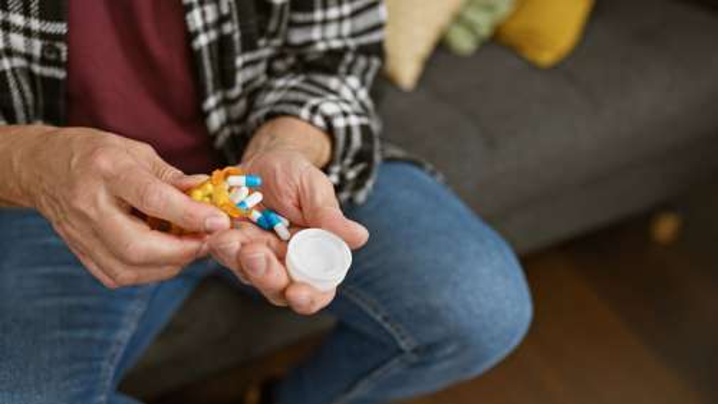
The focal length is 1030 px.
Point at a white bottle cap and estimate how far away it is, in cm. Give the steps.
Pixel: (318, 259)
Edges: (289, 246), (348, 271)
Span in pixels = sqrt((348 - 289)**2 + (271 - 246)**2) = 64 px
Physical span ~ 3.7 cm
Depth = focal length * physical span / span in pixels = 1030 * 3.7 / 64 = 59.5 cm
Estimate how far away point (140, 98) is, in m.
0.728
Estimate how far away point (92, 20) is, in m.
0.691
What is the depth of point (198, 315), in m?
0.847
